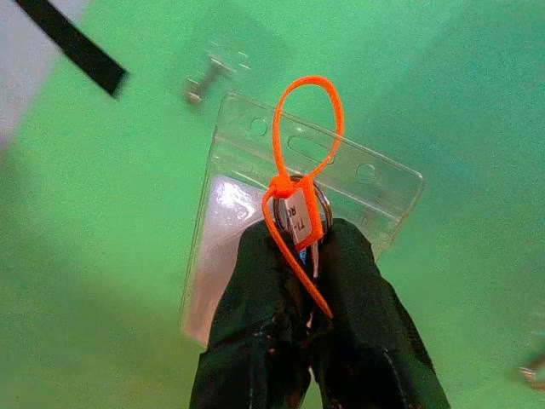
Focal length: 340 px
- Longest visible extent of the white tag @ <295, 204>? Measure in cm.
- Best guess, 1.1 cm.
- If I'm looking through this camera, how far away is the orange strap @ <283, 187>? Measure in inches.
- Looks like 3.4 in.
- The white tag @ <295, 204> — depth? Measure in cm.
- I'd say 8.2 cm.
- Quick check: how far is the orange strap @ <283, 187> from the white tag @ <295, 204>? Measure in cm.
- It comes to 0.6 cm.
